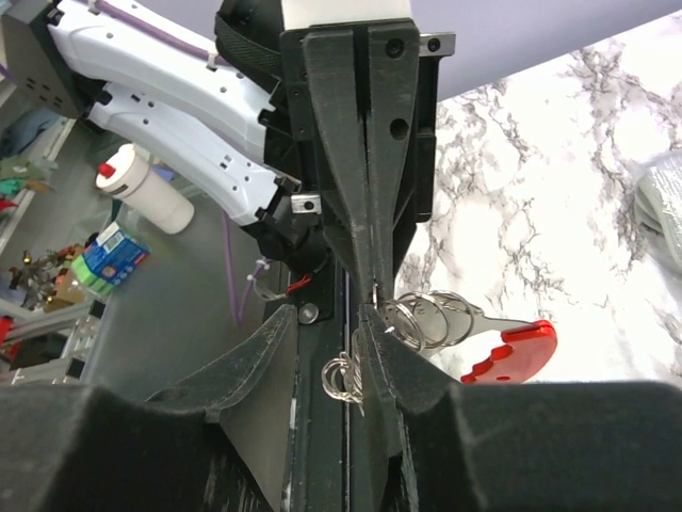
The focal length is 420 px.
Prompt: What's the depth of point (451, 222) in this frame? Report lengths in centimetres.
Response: 54.8 cm

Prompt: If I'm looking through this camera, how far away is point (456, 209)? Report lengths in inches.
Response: 21.9 in

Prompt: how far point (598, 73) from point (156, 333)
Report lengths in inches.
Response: 30.4 in

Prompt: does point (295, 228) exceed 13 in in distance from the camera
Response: yep

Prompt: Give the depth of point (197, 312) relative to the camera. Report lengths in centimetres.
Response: 67.4 cm

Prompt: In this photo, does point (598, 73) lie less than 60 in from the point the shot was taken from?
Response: yep

